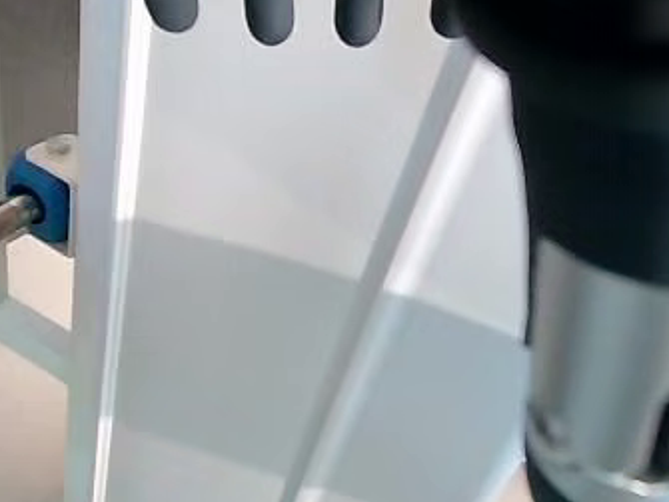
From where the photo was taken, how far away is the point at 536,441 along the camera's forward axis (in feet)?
0.303

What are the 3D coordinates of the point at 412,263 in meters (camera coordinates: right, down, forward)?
(0.027, 0.004, 0.214)

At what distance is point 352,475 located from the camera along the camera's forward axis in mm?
268

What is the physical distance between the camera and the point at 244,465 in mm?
297

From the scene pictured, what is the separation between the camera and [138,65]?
0.235 m

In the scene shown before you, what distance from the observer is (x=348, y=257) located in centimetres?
22.6

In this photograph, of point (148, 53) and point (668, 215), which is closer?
point (668, 215)

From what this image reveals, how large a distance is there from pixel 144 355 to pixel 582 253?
26.4cm

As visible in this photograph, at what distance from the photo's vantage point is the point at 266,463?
0.290 metres

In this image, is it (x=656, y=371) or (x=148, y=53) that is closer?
(x=656, y=371)

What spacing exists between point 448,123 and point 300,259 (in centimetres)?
7.9

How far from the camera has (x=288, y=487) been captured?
0.288 metres

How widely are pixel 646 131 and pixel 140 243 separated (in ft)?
0.801

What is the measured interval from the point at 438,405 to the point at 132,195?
151mm

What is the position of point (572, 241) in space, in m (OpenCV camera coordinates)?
(0.026, -0.001, 0.069)

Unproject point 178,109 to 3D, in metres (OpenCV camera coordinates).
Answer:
(-0.059, -0.054, 0.234)

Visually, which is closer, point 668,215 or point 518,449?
point 668,215

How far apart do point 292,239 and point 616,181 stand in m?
0.180

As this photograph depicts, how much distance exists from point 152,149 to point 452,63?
0.127 metres

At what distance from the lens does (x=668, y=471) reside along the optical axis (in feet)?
0.267

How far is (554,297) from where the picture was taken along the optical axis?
0.248 ft
